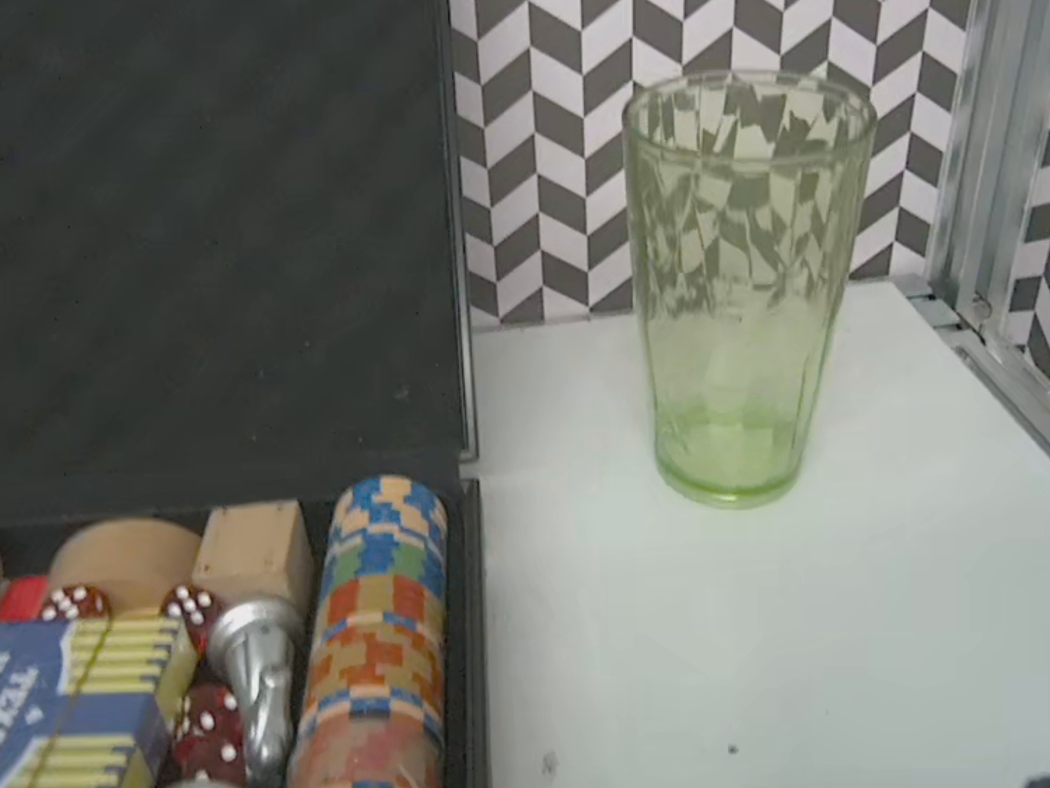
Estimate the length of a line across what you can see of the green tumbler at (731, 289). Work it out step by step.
Real span: about 7.0 cm
Edges: (634, 289), (842, 289)
Apparent span = 842 - 634 = 208 px
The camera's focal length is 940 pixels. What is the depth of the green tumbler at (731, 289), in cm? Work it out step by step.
Depth = focal length * real span / apparent span = 940 * 7.0 / 208 = 31.6 cm
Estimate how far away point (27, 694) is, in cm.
23.6
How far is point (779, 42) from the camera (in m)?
0.456
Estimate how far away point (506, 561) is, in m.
0.346
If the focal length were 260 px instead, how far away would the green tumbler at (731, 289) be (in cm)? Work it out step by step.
Depth = focal length * real span / apparent span = 260 * 7.0 / 208 = 8.8 cm
